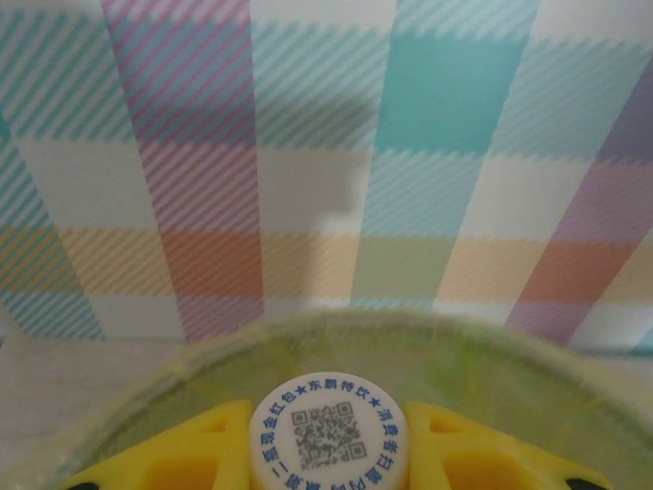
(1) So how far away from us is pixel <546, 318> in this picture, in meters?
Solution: 0.505 metres
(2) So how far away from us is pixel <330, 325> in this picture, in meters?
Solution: 0.204 metres
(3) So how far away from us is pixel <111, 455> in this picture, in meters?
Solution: 0.162 metres
